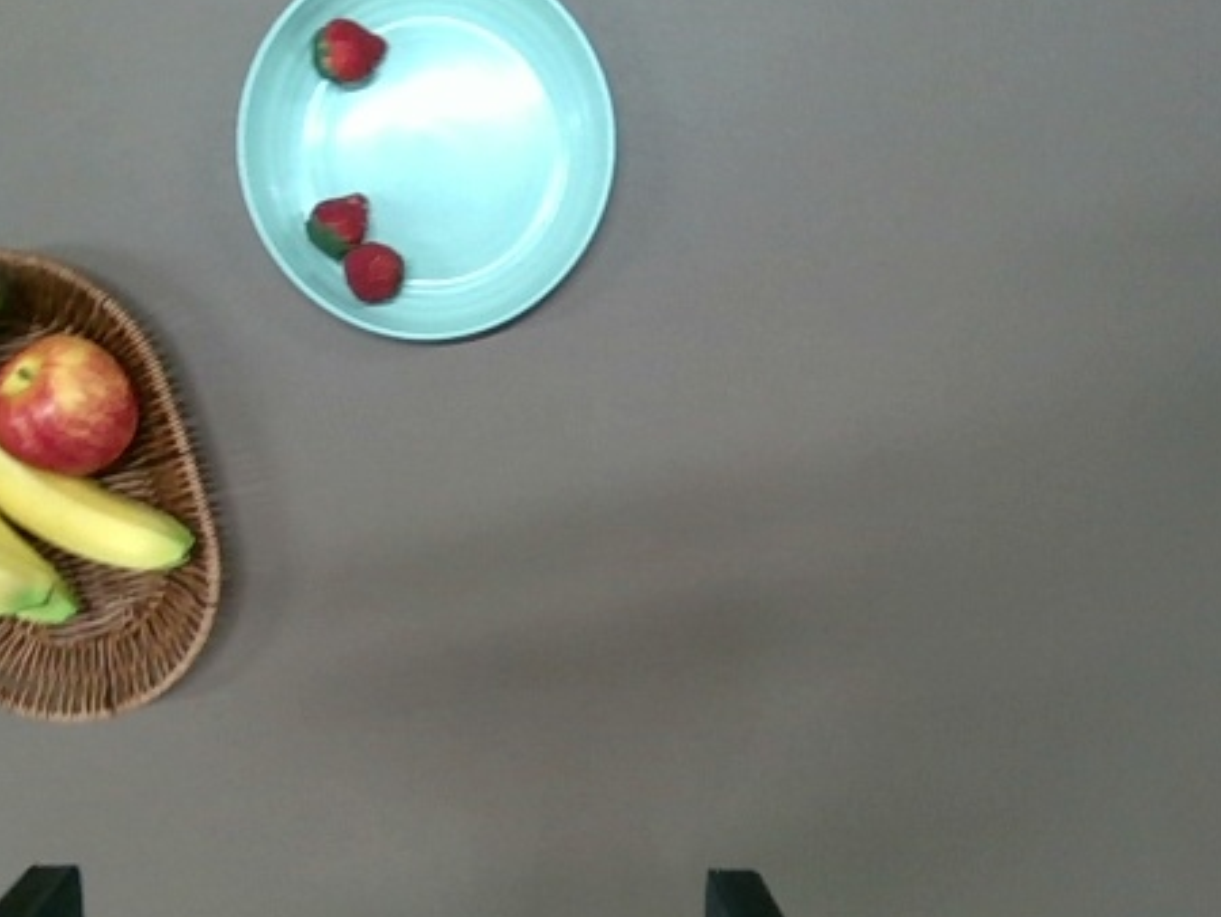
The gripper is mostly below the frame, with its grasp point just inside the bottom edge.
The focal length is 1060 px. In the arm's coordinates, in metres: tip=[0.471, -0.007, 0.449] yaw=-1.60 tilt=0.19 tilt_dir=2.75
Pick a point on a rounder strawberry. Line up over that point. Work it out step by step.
Rounder strawberry: at (337, 223)
Where the gripper would land: (497, 397)
Error right in the image ~ -0.082 m
Error up in the image ~ 0.099 m
Image right, in the arm's axes = (cos(yaw), sin(yaw)) = (cos(-1.60), sin(-1.60)) = (-0.029, -1.000)
Image up, in the arm's axes = (-sin(yaw), cos(yaw)) = (1.000, -0.029)
Move = error right * image right + error up * image up = -0.082 * (-0.029, -1.000) + 0.099 * (1.000, -0.029) = (0.101, 0.079) m
New position = tip + move = (0.471, -0.007) + (0.101, 0.079) = (0.572, 0.072) m
Distance to move = sqrt(0.101**2 + 0.079**2) = 0.128 m
Lined up already (within 0.02 m)? 0.128 >= 0.02, so no
